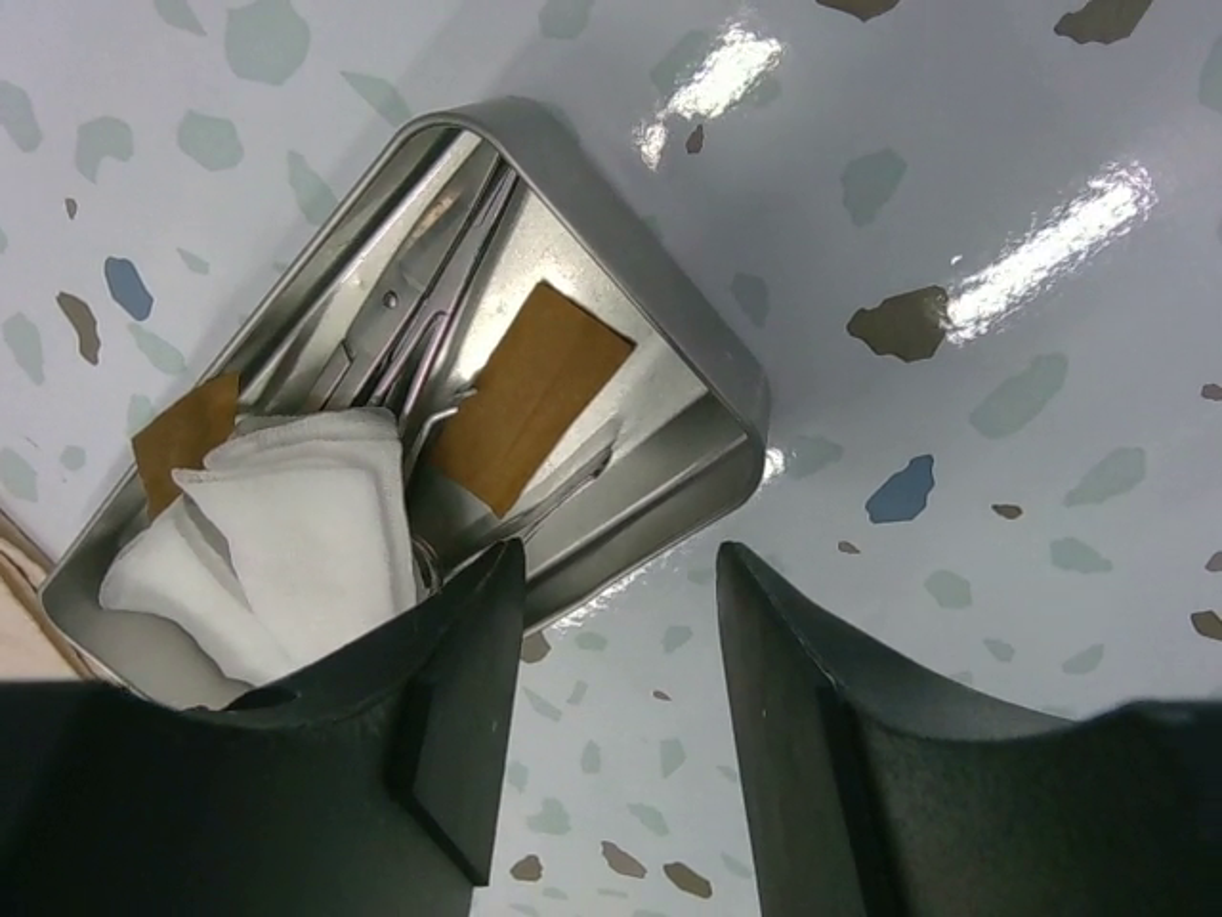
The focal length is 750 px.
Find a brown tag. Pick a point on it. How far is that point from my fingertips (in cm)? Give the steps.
Where the fingertips would meet: pixel (619, 561), depth ≈ 14.9 cm
Brown tag: pixel (558, 354), depth ≈ 16.4 cm
Ahead = object depth − fingertip depth = 16.4 − 14.9 = 1.5 cm
Right of the fingertips ≈ -1.3 cm
Down from the fingertips ≈ -4.3 cm
Distance = √(ahead² + right² + down²) = √(1.5² + (-1.3)² + (-4.3)²) = 4.7 cm
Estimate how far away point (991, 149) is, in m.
0.127
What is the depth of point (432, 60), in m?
0.140
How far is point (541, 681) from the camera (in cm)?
22.0
